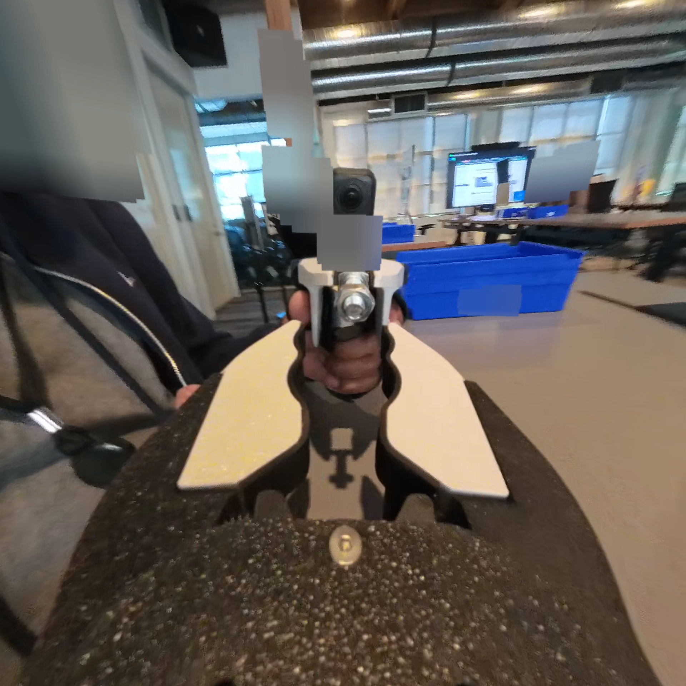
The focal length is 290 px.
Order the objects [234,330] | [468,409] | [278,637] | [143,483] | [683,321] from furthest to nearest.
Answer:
[234,330]
[683,321]
[468,409]
[143,483]
[278,637]

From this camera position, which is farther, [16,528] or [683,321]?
[683,321]

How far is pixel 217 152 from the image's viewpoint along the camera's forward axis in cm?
430.2

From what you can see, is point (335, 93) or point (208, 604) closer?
point (208, 604)

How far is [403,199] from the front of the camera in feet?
7.23

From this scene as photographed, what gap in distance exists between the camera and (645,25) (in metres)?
3.61

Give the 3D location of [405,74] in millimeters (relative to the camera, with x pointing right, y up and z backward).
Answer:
(907, 3900, -4187)

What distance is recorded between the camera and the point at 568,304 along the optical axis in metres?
0.55

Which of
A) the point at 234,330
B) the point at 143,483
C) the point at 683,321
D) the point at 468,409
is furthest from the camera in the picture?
the point at 234,330

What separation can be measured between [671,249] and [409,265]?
233.7 cm

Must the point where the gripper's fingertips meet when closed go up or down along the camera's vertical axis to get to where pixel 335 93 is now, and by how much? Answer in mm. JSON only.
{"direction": "up", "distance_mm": 3810}

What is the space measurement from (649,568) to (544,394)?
0.548 feet

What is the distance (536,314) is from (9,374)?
64.6 cm

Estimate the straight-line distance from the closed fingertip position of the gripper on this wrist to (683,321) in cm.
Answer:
58.6

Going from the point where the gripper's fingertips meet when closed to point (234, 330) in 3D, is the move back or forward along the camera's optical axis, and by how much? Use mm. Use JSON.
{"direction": "forward", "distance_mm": 2782}

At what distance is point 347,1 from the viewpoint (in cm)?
364.0

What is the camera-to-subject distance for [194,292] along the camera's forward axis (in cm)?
304.8

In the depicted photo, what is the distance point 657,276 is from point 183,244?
390.8 centimetres

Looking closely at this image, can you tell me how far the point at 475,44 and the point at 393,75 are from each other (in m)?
1.09

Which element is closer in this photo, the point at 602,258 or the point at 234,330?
the point at 234,330

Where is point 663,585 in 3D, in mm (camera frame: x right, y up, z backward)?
(165, -125, -148)

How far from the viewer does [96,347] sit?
21.6cm

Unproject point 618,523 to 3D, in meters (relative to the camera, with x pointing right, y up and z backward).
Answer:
(0.171, -0.112, -0.178)

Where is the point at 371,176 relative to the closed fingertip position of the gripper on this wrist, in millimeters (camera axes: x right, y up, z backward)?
(23, 134, -102)

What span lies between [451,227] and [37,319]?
505.8 centimetres

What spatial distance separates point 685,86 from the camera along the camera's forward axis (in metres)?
4.97

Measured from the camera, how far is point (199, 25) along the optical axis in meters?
3.12
